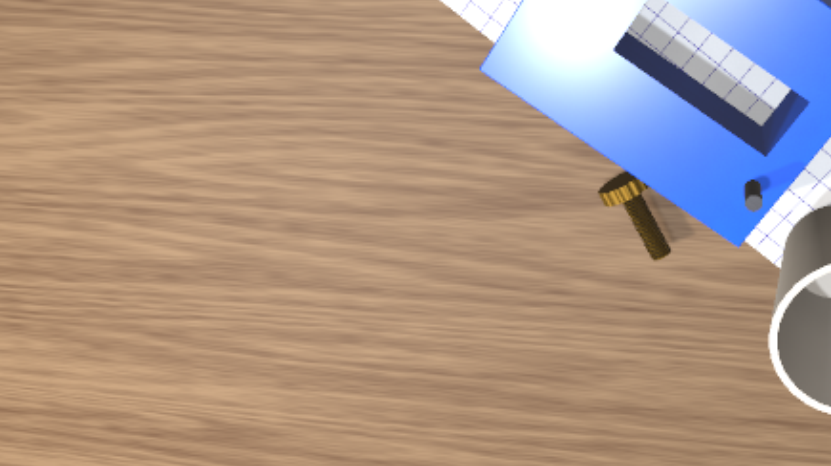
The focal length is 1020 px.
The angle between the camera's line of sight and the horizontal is 64°.
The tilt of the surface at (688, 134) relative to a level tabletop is 0°.
